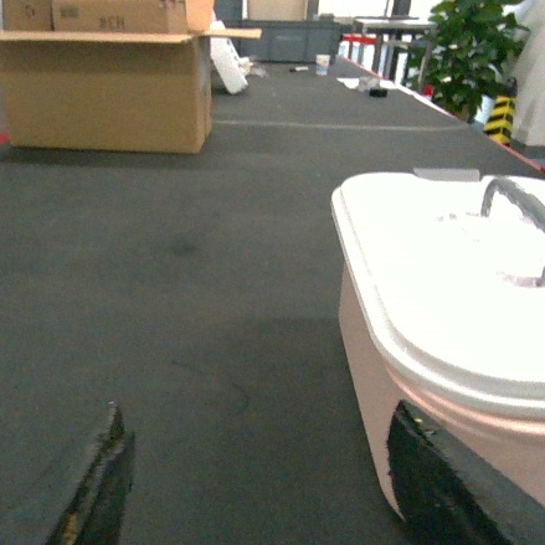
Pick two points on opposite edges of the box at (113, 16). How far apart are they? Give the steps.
Physical span ~ 27.7 cm
Edges: (54, 16), (185, 16)
Span in pixels = 185 - 54 = 131 px
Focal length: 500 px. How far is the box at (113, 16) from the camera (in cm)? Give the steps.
Distance = focal length * physical span / span in pixels = 500 * 27.7 / 131 = 105.7 cm
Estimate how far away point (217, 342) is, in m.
0.532
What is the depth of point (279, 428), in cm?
42.8
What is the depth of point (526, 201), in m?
0.343
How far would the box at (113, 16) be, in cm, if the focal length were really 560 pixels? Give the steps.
Distance = focal length * physical span / span in pixels = 560 * 27.7 / 131 = 118.4 cm
